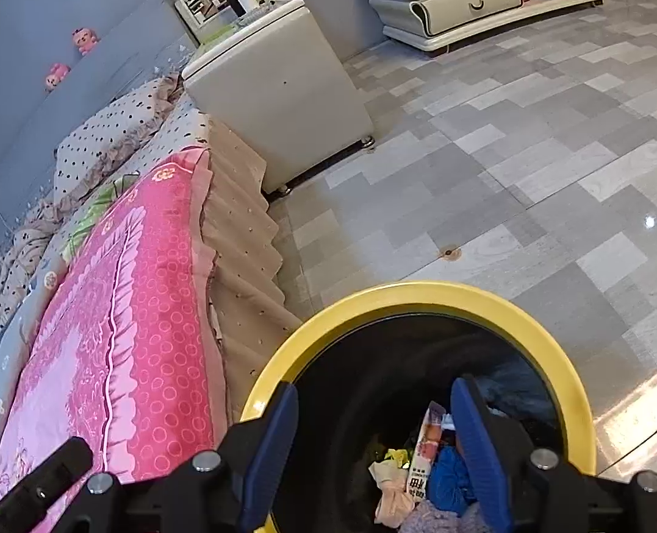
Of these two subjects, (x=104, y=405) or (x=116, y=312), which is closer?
(x=104, y=405)

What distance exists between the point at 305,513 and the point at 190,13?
2116mm

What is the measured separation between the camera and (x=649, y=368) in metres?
0.478

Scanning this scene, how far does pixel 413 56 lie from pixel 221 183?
1.430 m

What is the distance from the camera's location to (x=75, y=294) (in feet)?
2.051

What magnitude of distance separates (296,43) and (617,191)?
1.005 metres

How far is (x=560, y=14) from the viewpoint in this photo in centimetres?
143.5

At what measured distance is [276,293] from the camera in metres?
0.789

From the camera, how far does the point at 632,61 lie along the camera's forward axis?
38.40 inches

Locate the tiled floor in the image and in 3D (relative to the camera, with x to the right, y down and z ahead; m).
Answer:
[617,184], at (0.722, -0.228, 0.730)

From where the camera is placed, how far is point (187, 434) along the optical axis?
1.009ft

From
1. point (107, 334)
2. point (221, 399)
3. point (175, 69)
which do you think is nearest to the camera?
point (221, 399)

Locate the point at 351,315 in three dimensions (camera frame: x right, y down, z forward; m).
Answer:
(0.019, 0.040, 0.306)

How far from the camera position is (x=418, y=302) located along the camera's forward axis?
0.920ft

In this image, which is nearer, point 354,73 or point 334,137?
point 334,137

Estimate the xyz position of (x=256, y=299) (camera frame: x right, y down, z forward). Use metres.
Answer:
(-0.124, 0.055, 0.635)

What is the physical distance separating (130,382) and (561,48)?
185.3 centimetres

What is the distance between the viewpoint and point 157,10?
1.476 meters
